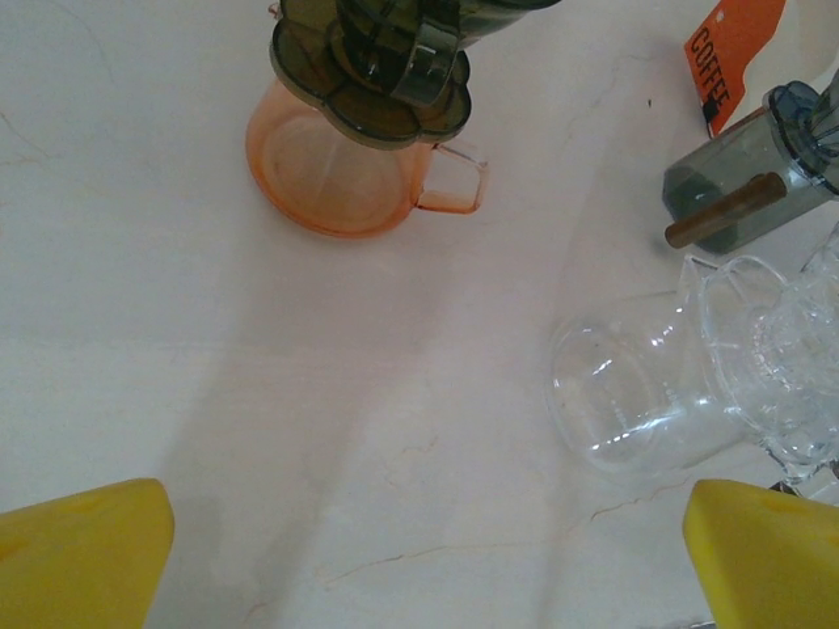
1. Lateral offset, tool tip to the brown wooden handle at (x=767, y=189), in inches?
Should be 9 inches right.
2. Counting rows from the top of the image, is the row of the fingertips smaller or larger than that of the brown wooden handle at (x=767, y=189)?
The row number is larger for the fingertips.
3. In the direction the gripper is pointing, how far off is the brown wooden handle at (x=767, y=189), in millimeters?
259 millimeters ahead.
